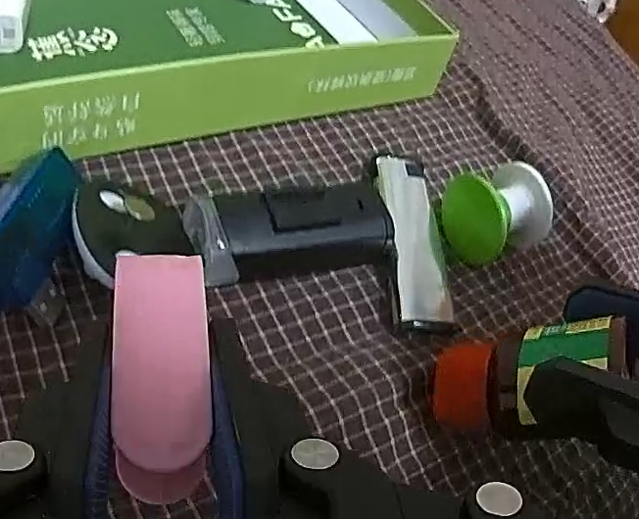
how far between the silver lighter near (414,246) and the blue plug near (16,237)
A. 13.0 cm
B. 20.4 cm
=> A. 13.0 cm
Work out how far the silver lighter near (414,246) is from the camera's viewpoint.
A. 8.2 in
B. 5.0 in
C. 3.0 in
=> A. 8.2 in
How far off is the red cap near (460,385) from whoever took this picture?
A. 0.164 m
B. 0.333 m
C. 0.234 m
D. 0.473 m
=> A. 0.164 m
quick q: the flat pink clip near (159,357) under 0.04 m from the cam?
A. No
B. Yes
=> A. No
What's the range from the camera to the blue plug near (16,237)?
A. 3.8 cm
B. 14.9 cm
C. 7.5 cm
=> B. 14.9 cm
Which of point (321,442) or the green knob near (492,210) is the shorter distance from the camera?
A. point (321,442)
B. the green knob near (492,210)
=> A. point (321,442)
